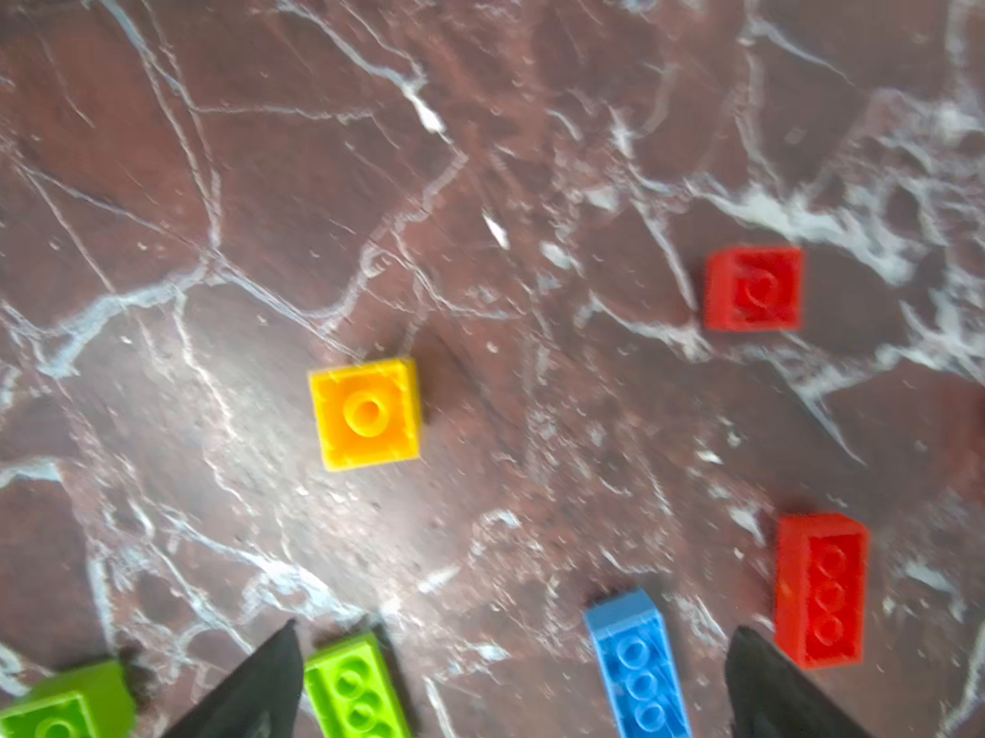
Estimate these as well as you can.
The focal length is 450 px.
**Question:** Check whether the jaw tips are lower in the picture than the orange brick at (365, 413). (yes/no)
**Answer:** Yes.

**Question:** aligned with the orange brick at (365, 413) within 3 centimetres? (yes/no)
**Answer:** No.

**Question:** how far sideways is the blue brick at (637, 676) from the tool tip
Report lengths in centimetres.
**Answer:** 5.7 centimetres to the right.

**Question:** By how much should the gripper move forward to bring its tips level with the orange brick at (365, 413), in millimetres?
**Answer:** 78 millimetres.

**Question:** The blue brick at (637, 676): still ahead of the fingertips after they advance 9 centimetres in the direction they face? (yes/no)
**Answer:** No.

